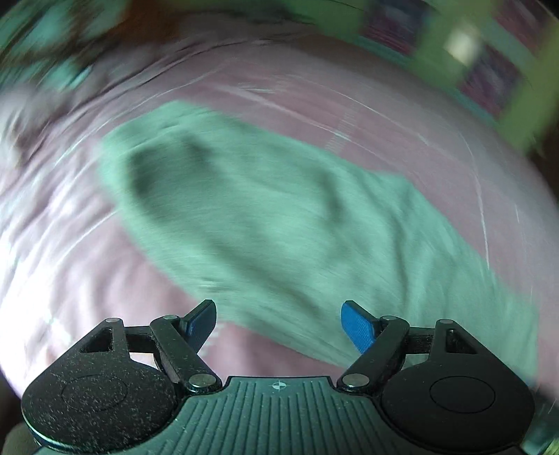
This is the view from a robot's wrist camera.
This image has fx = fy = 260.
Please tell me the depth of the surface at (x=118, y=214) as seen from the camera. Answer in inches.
approximately 8.8 in
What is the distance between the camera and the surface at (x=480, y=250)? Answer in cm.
approximately 34.4 cm
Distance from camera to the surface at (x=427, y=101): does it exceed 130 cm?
no
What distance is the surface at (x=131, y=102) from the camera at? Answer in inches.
approximately 13.6 in
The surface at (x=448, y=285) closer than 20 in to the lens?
yes
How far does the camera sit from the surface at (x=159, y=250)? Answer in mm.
approximately 201 mm
